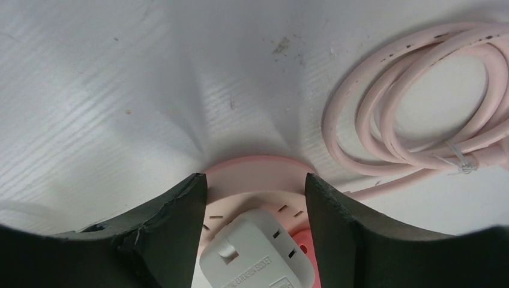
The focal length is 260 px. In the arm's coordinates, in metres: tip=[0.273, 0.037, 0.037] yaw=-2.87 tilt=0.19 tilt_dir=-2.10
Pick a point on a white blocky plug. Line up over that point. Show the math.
White blocky plug: pixel (253, 257)
Spot straight below the gripper: (253, 178)
Gap right in the image ≈ -0.004 m
Gap up in the image ≈ -0.023 m
Image right, in the arm's axes = (cos(yaw), sin(yaw)) = (cos(-2.87), sin(-2.87)) = (-0.963, -0.268)
Image up, in the arm's axes = (-sin(yaw), cos(yaw)) = (0.268, -0.963)
Move = gap right × image right + gap up × image up = -0.004 × (-0.963, -0.268) + (-0.023) × (0.268, -0.963) = (-0.002, 0.023) m
New position = tip + move = (0.273, 0.037) + (-0.002, 0.023) = (0.271, 0.060) m
Length of the move = √((-0.002)² + 0.023²) = 0.023 m
Lined up before the move (within 0.02 m)? 0.023 ≥ 0.02, so no
